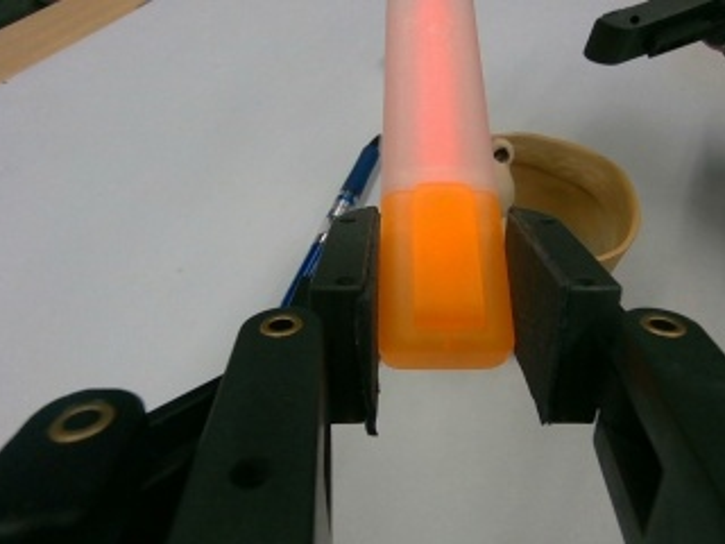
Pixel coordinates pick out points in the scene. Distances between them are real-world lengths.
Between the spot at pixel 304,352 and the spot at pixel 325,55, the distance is thirty-five centimetres.
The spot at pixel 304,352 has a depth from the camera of seven centimetres.
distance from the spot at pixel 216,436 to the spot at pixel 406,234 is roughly five centimetres
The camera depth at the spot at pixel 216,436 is six centimetres.
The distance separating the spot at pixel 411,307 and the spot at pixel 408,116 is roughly four centimetres.
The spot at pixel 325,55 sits thirty-seven centimetres from the camera.
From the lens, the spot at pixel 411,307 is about eight centimetres away.
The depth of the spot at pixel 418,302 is eight centimetres.
